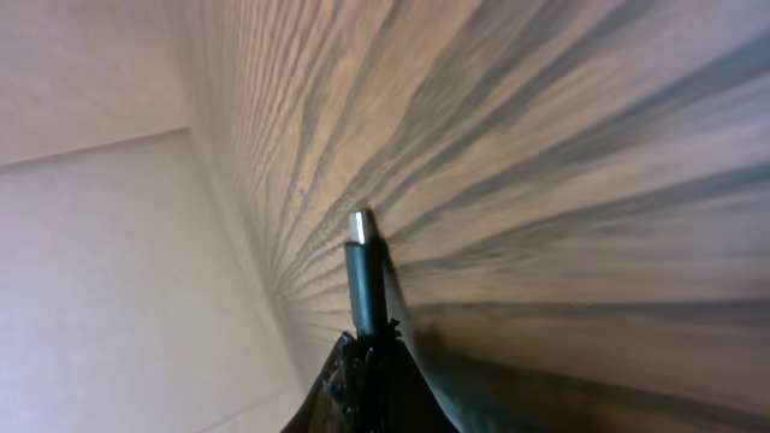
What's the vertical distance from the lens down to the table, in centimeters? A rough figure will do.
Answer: The camera is at 4 centimetres.
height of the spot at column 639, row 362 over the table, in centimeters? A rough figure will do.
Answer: Its height is 0 centimetres.
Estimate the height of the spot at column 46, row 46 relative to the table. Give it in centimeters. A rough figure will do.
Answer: Its height is 12 centimetres.
